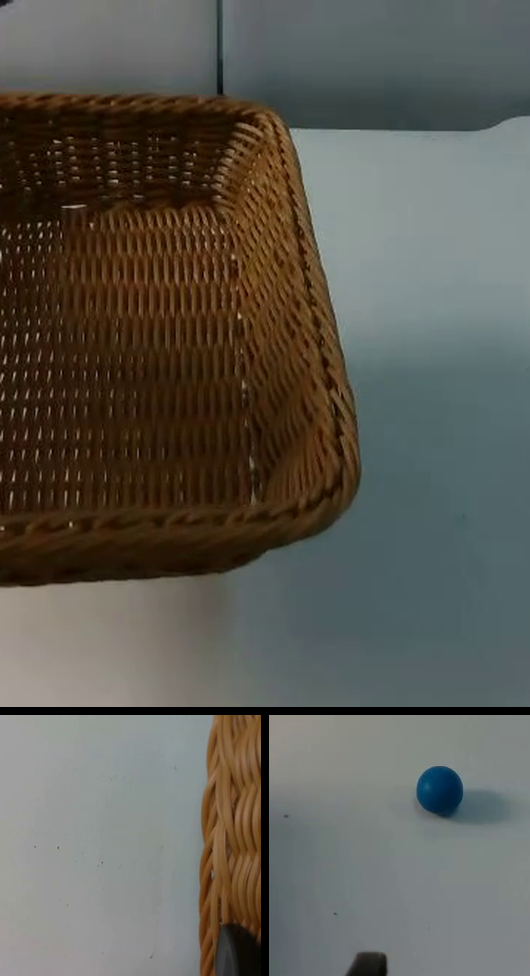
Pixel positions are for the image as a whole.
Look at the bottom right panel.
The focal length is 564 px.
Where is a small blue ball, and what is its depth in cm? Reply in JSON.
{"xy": [438, 790], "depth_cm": 48.8}
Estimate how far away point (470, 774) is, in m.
0.55
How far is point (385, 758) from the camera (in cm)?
57.2
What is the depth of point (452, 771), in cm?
50.4
